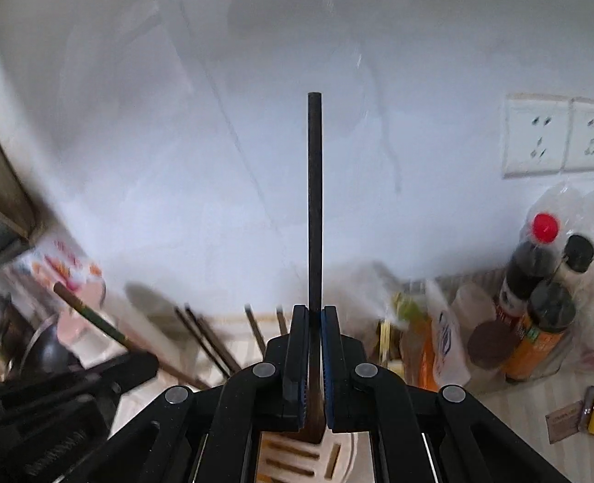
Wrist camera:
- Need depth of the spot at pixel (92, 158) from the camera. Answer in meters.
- 0.287 meters
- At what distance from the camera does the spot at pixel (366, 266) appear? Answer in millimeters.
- 332 millimeters
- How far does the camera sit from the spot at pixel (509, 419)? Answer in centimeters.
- 24.6 centimeters
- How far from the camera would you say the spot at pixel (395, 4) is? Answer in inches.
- 6.1 inches
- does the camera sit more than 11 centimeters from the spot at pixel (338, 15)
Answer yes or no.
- Yes
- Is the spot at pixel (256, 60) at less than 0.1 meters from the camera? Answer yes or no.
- No
